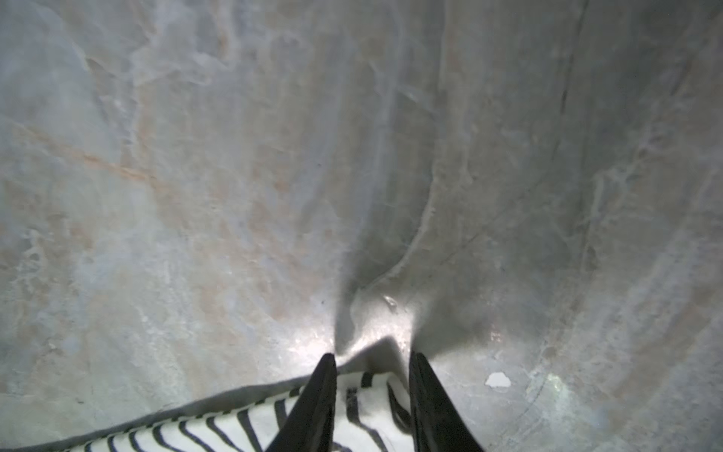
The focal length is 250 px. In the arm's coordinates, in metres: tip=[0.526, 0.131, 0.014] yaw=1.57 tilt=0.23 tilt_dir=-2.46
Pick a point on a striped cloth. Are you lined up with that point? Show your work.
Striped cloth: at (372, 422)
Spot straight below the gripper: (370, 355)
Error right in the image ≈ 0.002 m
Error up in the image ≈ -0.018 m
Image right, in the arm's axes = (cos(yaw), sin(yaw)) = (cos(1.57), sin(1.57)) = (0.001, 1.000)
Image up, in the arm's axes = (-sin(yaw), cos(yaw)) = (-1.000, 0.001)
Move = error right · image right + error up · image up = 0.002 · (0.001, 1.000) + (-0.018) · (-1.000, 0.001) = (0.018, 0.002) m
New position = tip + move = (0.526, 0.131) + (0.018, 0.002) = (0.544, 0.133) m
Length of the move = √(0.018² + 0.002²) = 0.018 m
Lined up (within 0.02 m)? 0.018 < 0.02, so yes
